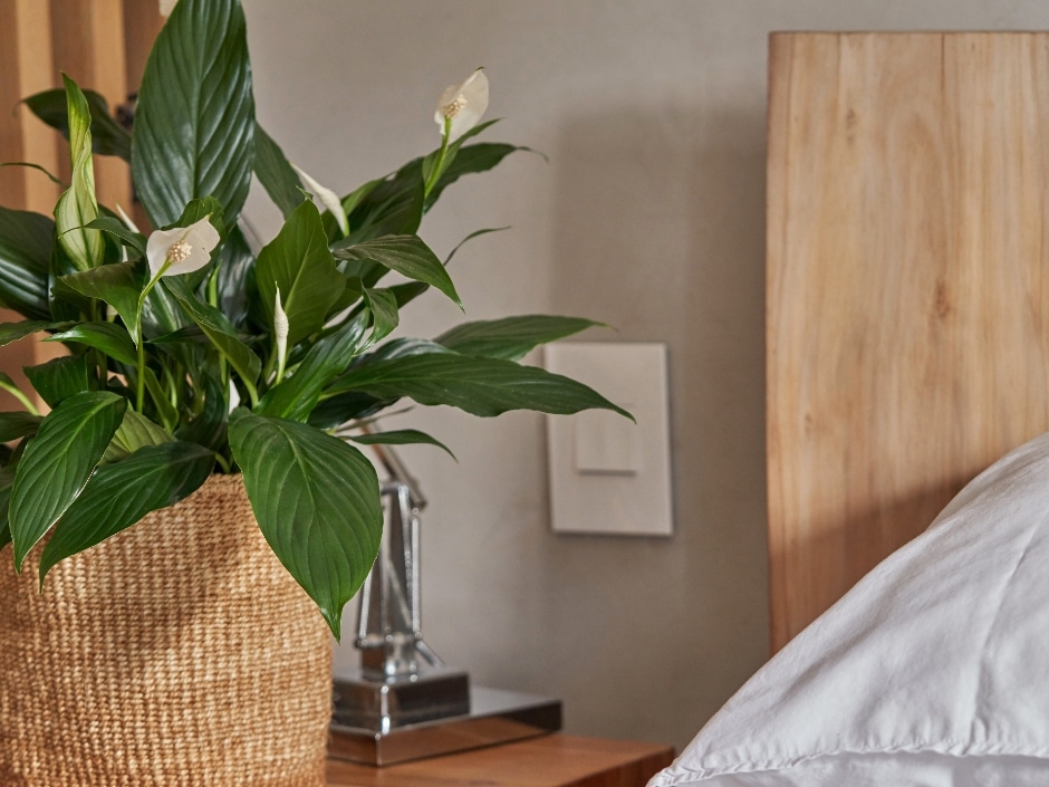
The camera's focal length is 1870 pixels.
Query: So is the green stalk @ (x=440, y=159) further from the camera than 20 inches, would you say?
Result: yes
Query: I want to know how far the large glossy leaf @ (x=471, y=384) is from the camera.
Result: 36.8 inches
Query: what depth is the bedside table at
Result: 43.0 inches
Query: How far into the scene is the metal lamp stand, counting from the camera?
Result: 45.0 inches
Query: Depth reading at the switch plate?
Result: 46.4 inches
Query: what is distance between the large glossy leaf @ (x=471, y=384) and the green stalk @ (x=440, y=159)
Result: 4.6 inches
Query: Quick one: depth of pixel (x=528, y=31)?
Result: 47.5 inches
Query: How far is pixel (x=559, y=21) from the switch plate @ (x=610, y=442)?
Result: 10.7 inches
